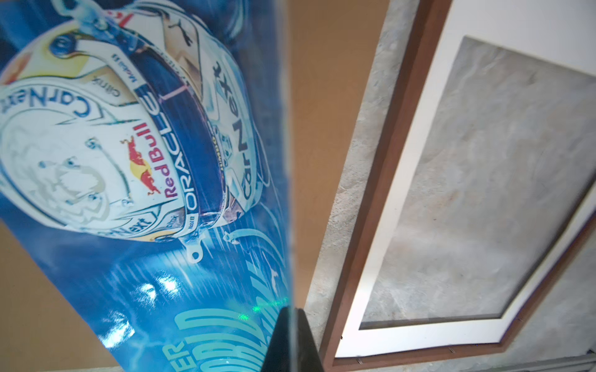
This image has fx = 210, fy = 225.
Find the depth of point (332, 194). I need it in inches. 7.8 in
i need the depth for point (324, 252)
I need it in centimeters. 22.2 cm
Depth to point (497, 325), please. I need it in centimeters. 36.1 cm
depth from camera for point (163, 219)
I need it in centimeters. 15.0 cm
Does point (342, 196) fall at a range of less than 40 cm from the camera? yes
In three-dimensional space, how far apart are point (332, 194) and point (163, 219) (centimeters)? 14.1 cm
